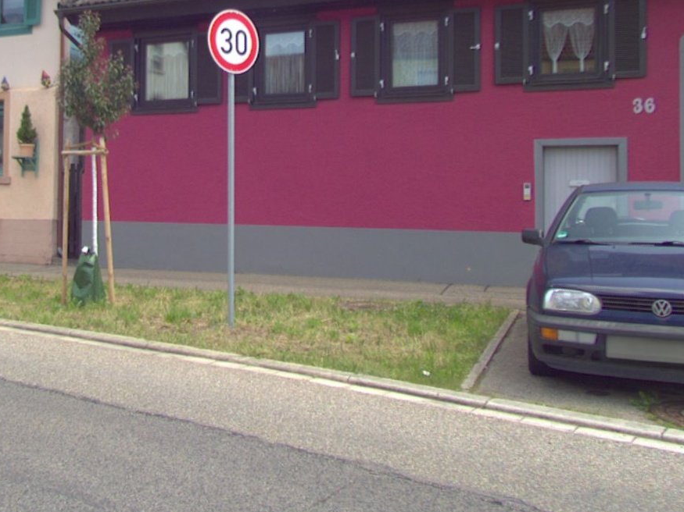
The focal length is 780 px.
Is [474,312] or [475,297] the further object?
[475,297]

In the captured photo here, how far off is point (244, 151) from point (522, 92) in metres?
4.23

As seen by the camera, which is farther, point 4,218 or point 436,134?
point 4,218

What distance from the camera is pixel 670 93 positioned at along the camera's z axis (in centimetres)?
1103

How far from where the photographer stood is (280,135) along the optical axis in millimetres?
12362

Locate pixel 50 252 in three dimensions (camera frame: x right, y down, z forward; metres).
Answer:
(-5.27, -0.02, 13.59)

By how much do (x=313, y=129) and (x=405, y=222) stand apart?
77.6 inches

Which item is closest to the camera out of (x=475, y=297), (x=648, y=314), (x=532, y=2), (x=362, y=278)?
(x=648, y=314)

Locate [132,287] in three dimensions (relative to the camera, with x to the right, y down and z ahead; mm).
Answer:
(-2855, 440, 10473)

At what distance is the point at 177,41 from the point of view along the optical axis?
12789 mm

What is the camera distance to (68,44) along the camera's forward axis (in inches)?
534

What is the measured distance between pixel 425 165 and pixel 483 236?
4.20ft

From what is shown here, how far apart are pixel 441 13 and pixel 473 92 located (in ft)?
4.08

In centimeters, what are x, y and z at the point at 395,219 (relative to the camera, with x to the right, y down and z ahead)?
(77, -54, 1199)

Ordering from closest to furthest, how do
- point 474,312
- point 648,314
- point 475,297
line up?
1. point 648,314
2. point 474,312
3. point 475,297

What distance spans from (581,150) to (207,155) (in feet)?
18.3

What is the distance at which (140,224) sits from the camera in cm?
1308

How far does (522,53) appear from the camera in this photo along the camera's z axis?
37.3ft

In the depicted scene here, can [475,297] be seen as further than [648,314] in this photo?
Yes

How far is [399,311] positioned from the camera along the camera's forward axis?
30.0 feet

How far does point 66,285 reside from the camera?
10976 mm

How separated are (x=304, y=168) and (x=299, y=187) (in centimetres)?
30

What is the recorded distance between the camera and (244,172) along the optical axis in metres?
12.5
